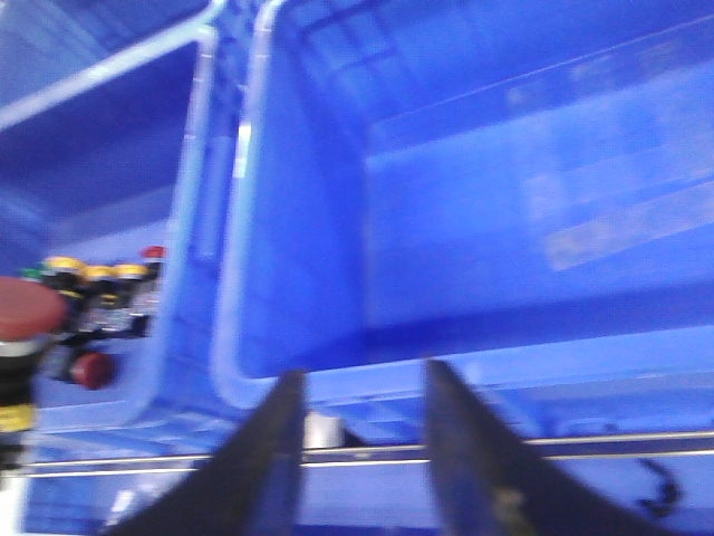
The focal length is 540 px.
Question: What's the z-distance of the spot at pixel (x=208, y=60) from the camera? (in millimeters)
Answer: Around 435mm

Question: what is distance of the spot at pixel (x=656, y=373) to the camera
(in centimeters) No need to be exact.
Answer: Around 20cm

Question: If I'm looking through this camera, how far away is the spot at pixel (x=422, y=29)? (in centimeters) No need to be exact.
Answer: Around 44cm

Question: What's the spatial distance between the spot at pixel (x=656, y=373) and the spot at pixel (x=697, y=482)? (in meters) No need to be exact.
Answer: Around 0.16m

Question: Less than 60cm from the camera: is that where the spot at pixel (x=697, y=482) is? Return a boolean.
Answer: True

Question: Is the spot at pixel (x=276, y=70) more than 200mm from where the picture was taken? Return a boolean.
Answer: True

